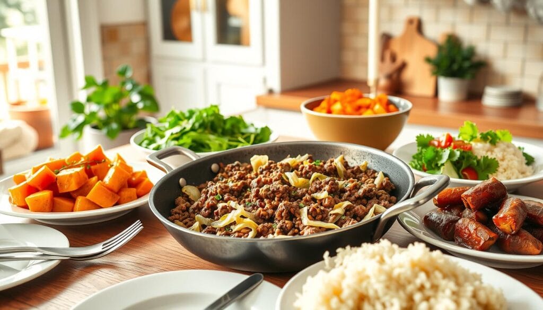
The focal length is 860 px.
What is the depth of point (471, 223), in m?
1.026
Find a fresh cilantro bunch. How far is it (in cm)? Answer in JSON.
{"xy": [203, 131], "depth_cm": 139.6}
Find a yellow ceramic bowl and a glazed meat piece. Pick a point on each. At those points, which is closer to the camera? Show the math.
Yellow ceramic bowl: at (358, 124), depth ≈ 133.9 cm
Glazed meat piece: at (484, 194), depth ≈ 105.0 cm
Depths: 105.0 < 133.9
Closer: glazed meat piece
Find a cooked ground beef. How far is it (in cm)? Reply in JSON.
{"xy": [284, 197], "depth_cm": 107.2}
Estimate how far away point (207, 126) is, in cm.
141.0
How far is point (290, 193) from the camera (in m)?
1.085
